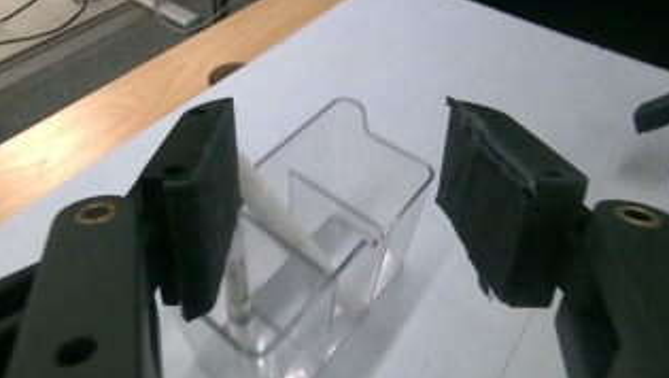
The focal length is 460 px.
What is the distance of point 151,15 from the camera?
1.67 m

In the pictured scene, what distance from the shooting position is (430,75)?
16.68 inches

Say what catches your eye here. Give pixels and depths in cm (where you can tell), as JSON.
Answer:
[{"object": "white pen", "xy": [279, 211], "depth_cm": 18.6}, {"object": "clear organizer", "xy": [326, 243]}]

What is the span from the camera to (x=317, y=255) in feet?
0.60

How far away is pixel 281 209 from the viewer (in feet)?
0.61

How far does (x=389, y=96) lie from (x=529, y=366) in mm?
234

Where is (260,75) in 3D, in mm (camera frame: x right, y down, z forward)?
(-67, -102, 410)

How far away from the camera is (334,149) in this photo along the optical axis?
0.26 meters

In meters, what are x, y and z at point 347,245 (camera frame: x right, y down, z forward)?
(0.006, 0.029, 0.237)

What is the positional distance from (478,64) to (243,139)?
0.23 meters

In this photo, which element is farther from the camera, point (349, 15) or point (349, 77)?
point (349, 15)

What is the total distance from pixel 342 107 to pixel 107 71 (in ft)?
4.77

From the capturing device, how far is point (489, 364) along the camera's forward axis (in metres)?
0.26

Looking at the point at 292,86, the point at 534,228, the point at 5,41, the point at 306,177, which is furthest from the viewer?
the point at 5,41

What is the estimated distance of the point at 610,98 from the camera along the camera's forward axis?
1.363 feet

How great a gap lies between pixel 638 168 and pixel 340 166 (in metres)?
0.24

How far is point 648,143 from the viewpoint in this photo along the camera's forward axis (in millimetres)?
380

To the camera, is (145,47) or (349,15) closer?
(349,15)
